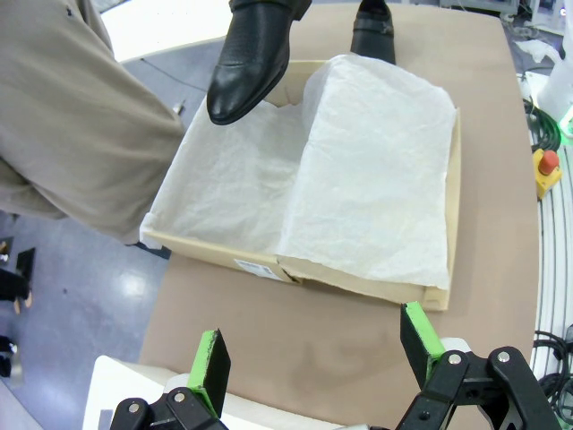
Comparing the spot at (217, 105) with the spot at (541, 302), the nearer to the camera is the spot at (217, 105).
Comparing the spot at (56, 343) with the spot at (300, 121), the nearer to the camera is the spot at (300, 121).
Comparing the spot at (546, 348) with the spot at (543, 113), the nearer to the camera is the spot at (546, 348).
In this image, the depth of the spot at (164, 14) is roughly 100.8 cm.
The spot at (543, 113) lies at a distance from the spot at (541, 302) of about 43.7 cm.
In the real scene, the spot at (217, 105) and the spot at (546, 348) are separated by 66.1 cm, point to point.
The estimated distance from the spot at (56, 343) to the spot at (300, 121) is 225.0 cm.
